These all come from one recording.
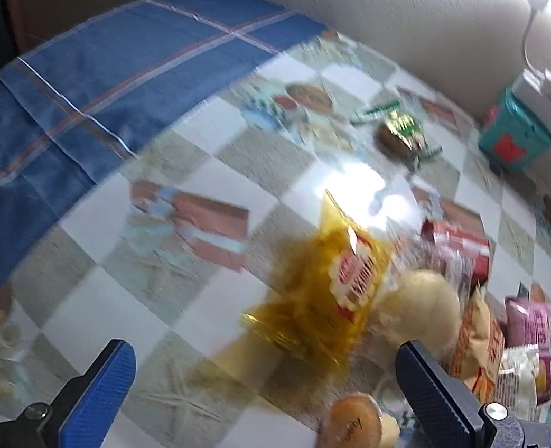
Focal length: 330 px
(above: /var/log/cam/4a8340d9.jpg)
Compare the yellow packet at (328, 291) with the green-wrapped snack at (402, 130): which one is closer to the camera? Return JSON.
{"answer": "yellow packet"}

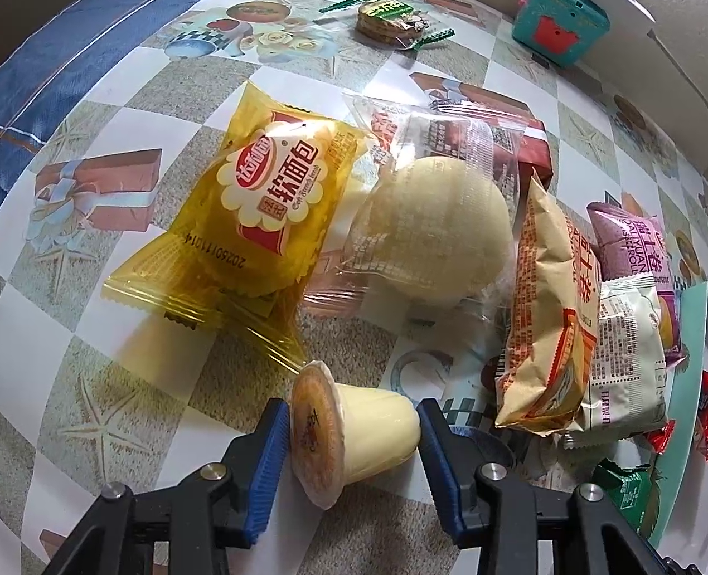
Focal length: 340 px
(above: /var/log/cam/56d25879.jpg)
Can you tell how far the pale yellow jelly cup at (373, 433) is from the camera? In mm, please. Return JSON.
{"answer_mm": 91}

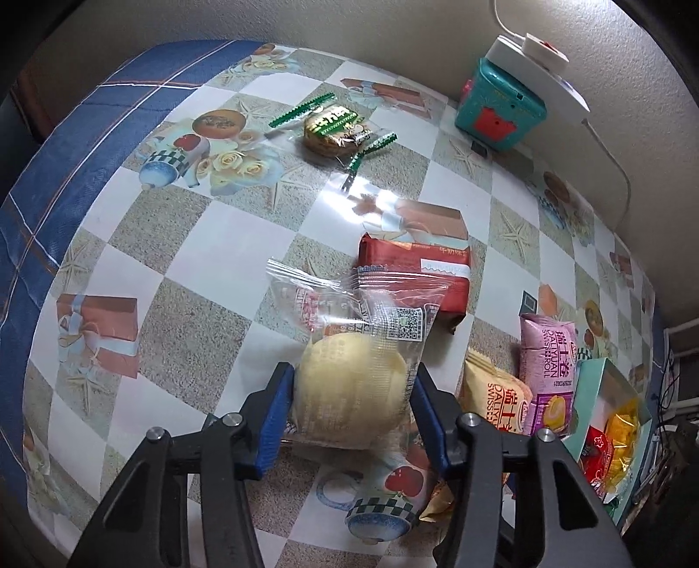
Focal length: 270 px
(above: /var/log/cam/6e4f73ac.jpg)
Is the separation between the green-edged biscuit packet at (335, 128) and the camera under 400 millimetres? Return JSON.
{"answer": true}

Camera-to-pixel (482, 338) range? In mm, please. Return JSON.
{"answer_mm": 171}

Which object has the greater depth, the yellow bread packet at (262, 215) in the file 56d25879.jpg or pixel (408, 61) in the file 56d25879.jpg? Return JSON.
{"answer": "pixel (408, 61) in the file 56d25879.jpg"}

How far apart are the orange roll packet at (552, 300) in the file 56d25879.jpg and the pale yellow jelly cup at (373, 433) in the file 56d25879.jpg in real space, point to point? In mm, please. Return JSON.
{"answer_mm": 78}

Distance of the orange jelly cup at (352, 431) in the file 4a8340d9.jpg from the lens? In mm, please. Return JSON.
{"answer_mm": 151}

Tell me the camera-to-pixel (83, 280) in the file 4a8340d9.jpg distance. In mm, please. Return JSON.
{"answer_mm": 185}

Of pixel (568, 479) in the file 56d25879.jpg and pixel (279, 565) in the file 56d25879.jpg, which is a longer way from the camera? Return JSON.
{"answer": "pixel (568, 479) in the file 56d25879.jpg"}

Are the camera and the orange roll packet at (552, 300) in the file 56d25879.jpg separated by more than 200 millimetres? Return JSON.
{"answer": false}

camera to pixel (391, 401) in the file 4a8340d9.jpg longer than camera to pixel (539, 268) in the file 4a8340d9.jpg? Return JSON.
{"answer": false}

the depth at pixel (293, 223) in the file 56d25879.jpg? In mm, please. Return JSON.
{"answer_mm": 106}

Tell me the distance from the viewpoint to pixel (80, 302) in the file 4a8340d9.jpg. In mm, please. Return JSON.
{"answer_mm": 177}

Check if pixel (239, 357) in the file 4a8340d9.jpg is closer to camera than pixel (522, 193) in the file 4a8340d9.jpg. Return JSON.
{"answer": true}

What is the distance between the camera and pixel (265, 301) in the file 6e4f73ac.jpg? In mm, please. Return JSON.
{"answer_mm": 149}

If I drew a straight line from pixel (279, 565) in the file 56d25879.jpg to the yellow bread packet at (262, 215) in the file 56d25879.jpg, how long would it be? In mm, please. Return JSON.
{"answer_mm": 132}

